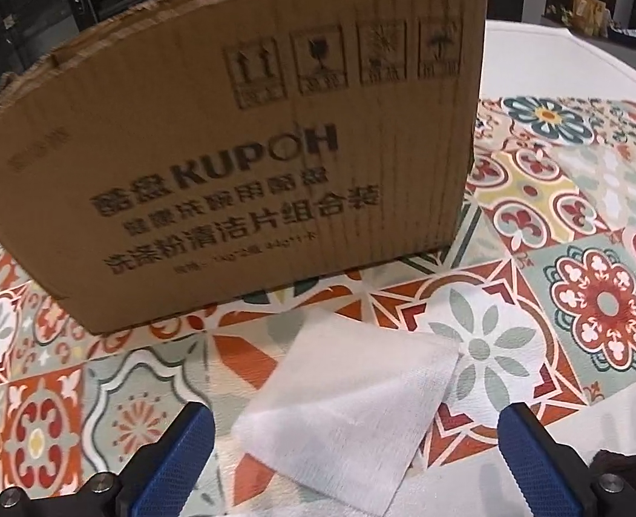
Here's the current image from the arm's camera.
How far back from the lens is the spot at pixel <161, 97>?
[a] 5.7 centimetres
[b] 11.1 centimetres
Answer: [b]
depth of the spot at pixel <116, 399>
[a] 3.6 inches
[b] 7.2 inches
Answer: [b]
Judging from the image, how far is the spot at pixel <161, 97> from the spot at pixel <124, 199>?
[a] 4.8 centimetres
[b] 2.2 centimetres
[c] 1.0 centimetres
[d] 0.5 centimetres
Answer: [a]
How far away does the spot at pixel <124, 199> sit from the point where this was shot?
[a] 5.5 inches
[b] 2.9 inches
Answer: [a]
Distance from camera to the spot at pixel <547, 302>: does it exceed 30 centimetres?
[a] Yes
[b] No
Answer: [b]
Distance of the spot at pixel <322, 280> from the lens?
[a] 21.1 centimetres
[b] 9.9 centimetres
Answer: [a]
